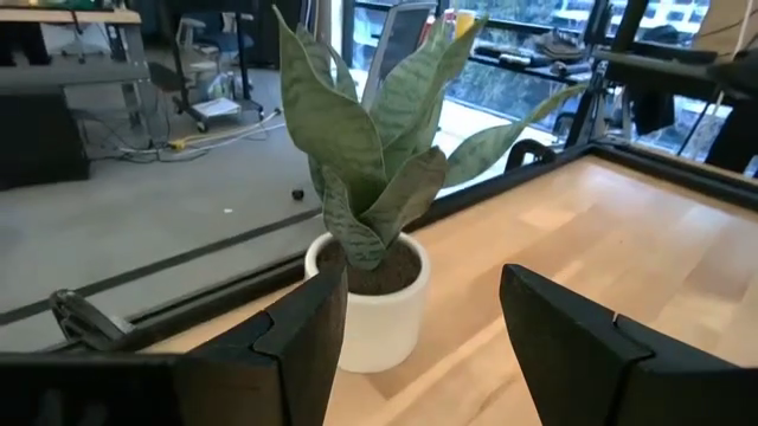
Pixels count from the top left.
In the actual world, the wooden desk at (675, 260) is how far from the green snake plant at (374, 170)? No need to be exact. about 425 millimeters
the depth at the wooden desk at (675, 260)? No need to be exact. about 444 millimeters
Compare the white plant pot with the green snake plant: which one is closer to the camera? the green snake plant
